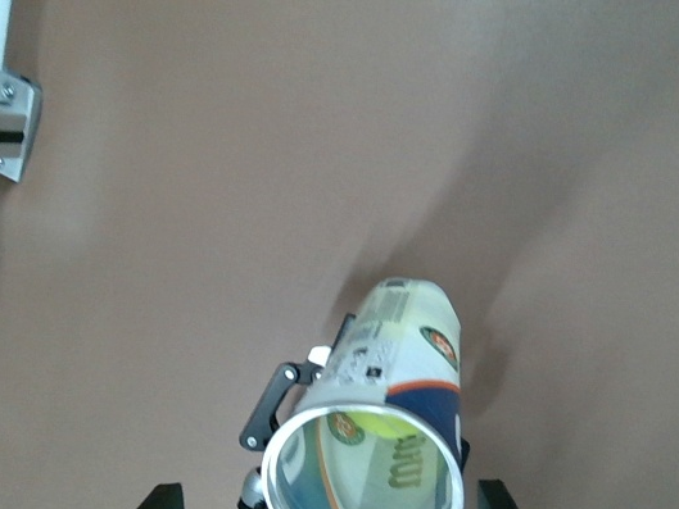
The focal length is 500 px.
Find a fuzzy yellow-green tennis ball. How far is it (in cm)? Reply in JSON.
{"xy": [383, 426], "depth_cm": 23.7}
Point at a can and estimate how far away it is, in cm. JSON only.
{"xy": [363, 487], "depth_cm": 22.2}
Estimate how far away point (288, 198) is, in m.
0.373
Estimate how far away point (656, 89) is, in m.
0.308
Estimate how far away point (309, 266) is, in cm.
38.5
